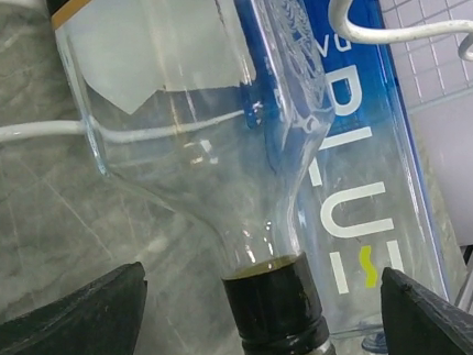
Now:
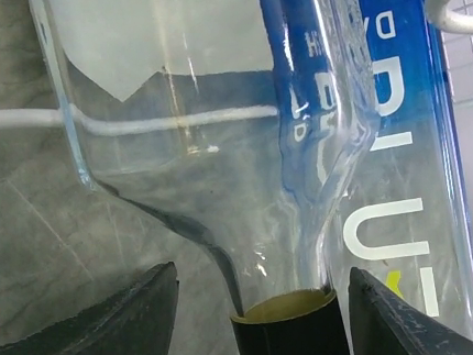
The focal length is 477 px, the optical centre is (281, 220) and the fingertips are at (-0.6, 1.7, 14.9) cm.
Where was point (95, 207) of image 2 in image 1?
[111, 200]
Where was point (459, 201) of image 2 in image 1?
[416, 183]
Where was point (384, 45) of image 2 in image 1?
[342, 57]
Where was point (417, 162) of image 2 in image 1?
[378, 152]
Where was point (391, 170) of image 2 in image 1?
[356, 162]
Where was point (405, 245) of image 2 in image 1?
[373, 223]
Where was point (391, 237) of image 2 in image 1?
[360, 217]
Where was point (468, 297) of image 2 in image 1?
[429, 261]
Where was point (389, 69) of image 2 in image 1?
[348, 76]
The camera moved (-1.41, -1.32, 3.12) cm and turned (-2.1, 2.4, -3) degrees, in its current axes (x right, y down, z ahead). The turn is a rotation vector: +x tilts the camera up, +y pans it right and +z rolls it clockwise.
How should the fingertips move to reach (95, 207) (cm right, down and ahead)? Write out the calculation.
In image 1: (111, 200)
Lens distortion: small
Without the rotation = (111, 200) rotated by (2.1, -2.4, 3) degrees = (89, 172)
Disparity in y = 172 - 207 = -35 px
Pixels from centre = 172 - 220 = -48 px
Depth = (focal length · move down - pixels from centre · move ahead) / disparity = (477 · (-1.32) - (-48) · 3.12) / (-35) = (-629.64 - (-149.76)) / (-35) = -479.88 / (-35) = 13.7 cm
Right of the camera = (x - centre x) · depth / focal length = (95 - 281) · 13.7 / 477 = -5.3 cm
Down from the camera = (y - centre y) · depth / focal length = (207 - 220) · 13.7 / 477 = -0.4 cm
From the fingertips = (right, down, depth) - fingertips = (-5.3, -0.4, 13.7) - (-0.6, 1.7, 14.9) = (-4.7, -2.1, -1.2) cm
Between the fingers? no
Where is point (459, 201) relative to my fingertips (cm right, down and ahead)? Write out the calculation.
In image 1: (416, 183)
Lens distortion: small
Without the rotation = (416, 183) rotated by (2.1, -2.4, 3) degrees = (397, 172)
Disparity in x = 397 - 459 = -62 px
Pixels from centre = 397 - 281 = 116 px
Depth = (focal length · move right - pixels from centre · move ahead) / disparity = (477 · (-1.41) - 116 · 3.12) / (-62) = (-672.57 - 361.92) / (-62) = -1034.49 / (-62) = 16.7 cm
Right of the camera = (x - centre x) · depth / focal length = (459 - 281) · 16.7 / 477 = 6.2 cm
Down from the camera = (y - centre y) · depth / focal length = (201 - 220) · 16.7 / 477 = -0.7 cm
From the fingertips = (right, down, depth) - fingertips = (6.2, -0.7, 16.7) - (-0.6, 1.7, 14.9) = (6.8, -2.4, 1.8) cm
Between the fingers? no
